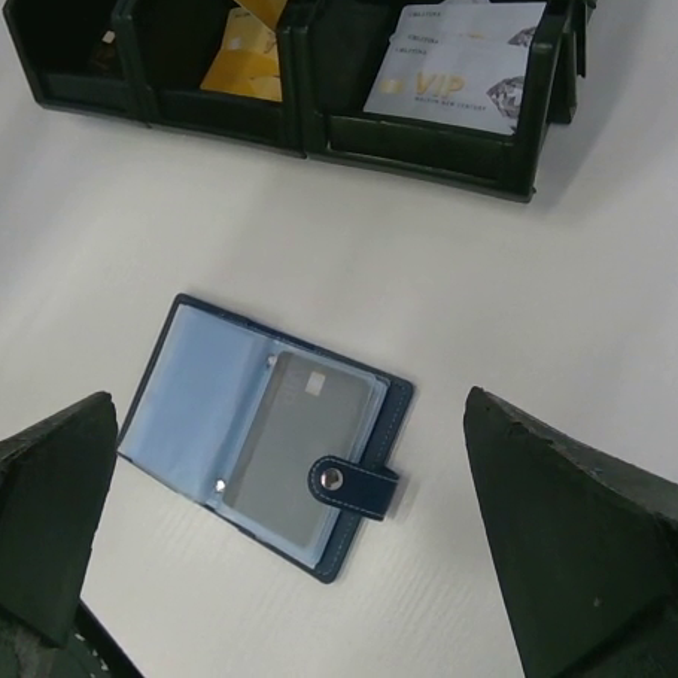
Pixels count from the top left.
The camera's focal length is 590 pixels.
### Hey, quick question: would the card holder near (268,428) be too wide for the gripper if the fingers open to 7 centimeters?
Yes.

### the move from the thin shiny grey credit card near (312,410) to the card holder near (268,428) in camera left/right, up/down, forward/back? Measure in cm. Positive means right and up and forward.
[-2.2, -1.0, +0.7]

